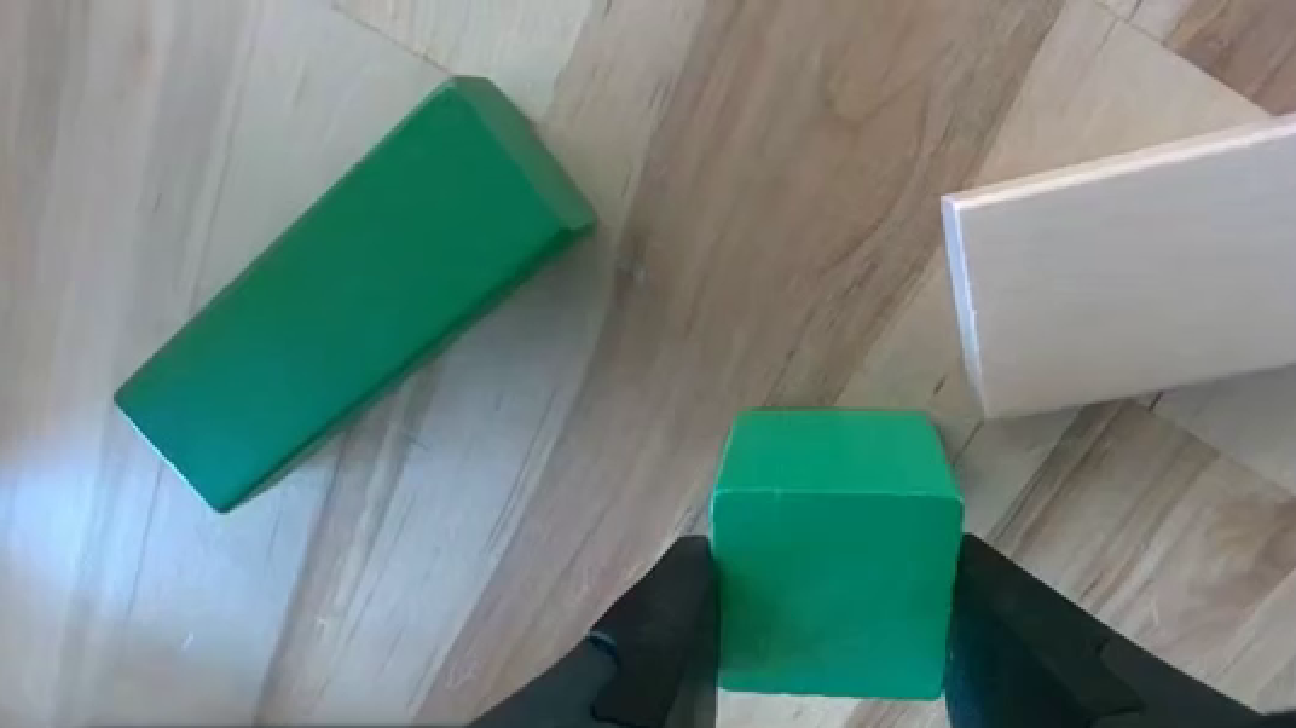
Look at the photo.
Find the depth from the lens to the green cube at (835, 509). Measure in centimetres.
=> Roughly 9.3cm
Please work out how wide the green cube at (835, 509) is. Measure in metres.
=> Roughly 0.029m
